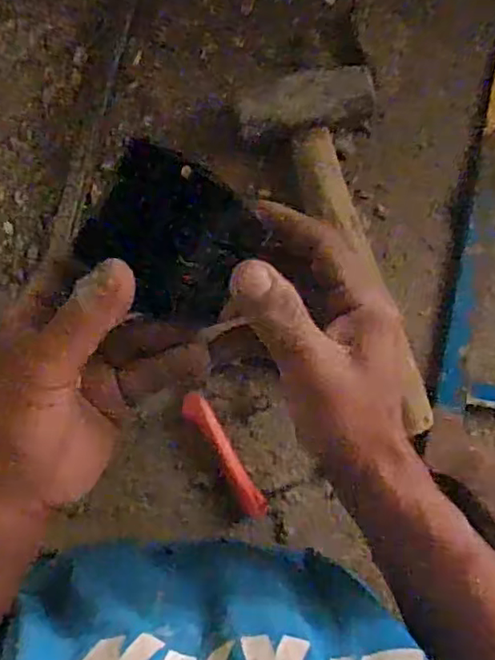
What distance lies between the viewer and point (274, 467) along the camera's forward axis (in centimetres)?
45.3

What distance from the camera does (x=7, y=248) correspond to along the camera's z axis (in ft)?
1.46

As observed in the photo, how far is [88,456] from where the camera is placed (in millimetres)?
321

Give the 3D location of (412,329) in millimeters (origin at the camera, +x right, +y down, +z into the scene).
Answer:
(124, -1, 464)

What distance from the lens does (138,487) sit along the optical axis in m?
0.45

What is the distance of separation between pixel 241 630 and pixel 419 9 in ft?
1.40

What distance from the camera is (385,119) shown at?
45.7 centimetres

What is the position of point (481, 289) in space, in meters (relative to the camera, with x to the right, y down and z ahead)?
(0.179, -0.031, 0.470)

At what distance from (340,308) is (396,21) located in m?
0.27

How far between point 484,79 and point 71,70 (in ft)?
1.00

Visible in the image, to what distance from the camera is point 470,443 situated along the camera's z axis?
45.8 cm

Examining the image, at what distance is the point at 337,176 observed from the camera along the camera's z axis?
43.5 cm

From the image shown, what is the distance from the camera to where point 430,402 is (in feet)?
1.49

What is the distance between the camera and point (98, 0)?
0.44 meters

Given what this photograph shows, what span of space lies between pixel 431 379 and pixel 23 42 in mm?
384

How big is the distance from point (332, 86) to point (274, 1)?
9.1 centimetres

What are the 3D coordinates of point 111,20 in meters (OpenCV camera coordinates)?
(-0.097, -0.222, 0.443)
